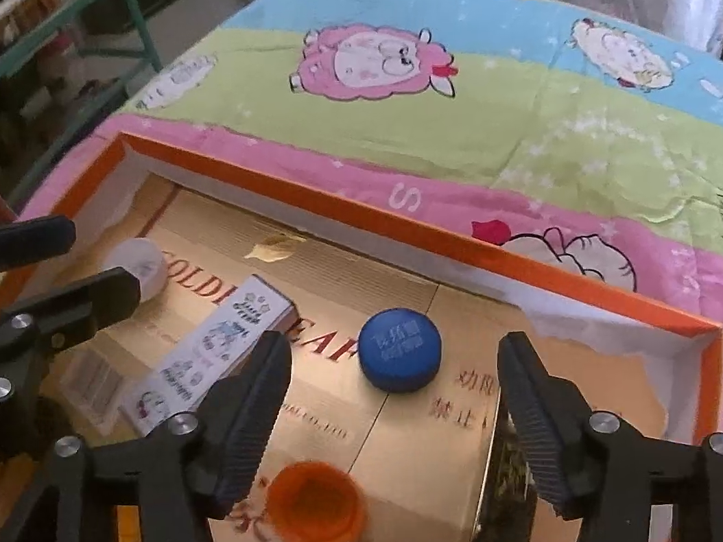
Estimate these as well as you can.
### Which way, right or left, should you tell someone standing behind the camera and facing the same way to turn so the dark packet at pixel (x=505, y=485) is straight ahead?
Right

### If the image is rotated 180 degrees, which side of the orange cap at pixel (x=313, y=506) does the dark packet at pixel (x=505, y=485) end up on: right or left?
Left

